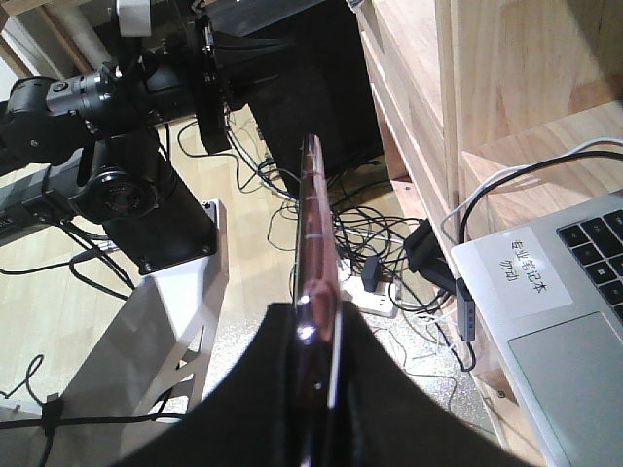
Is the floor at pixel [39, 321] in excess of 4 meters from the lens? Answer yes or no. no
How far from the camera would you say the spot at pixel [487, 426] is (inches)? Its depth is about 41.1 inches.
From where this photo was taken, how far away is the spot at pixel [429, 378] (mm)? Close to 1133 millimeters.
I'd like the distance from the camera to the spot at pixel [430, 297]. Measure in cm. I'd say 125.0 centimeters.
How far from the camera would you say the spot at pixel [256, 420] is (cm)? The depth is 6.8 centimeters.
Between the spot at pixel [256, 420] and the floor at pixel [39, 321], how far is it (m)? roughly 1.706 meters
